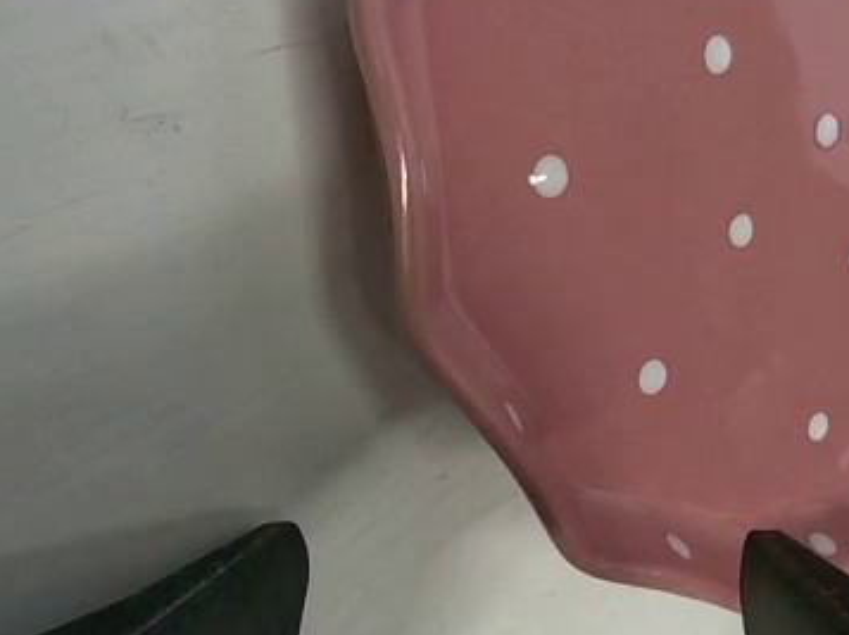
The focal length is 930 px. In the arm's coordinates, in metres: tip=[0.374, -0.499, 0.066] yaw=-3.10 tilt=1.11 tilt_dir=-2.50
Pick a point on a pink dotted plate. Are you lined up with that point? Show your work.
Pink dotted plate: pixel (738, 122)
Where the gripper would land if it went straight down: (379, 505)
Offset right in the image ≈ 0.059 m
Offset up in the image ≈ 0.064 m
Image right, in the arm's axes = (cos(yaw), sin(yaw)) = (cos(-3.10), sin(-3.10)) = (-0.999, -0.042)
Image up, in the arm's axes = (-sin(yaw), cos(yaw)) = (0.042, -0.999)
Move = offset right × image right + offset up × image up = 0.059 × (-0.999, -0.042) + 0.064 × (0.042, -0.999) = (-0.056, -0.066) m
Goal = tip + move = (0.374, -0.499) + (-0.056, -0.066) = (0.318, -0.565) m
Length of the move = √((-0.056)² + (-0.066)²) = 0.087 m
Lined up (within 0.02 m)? 0.087 ≥ 0.02, so no
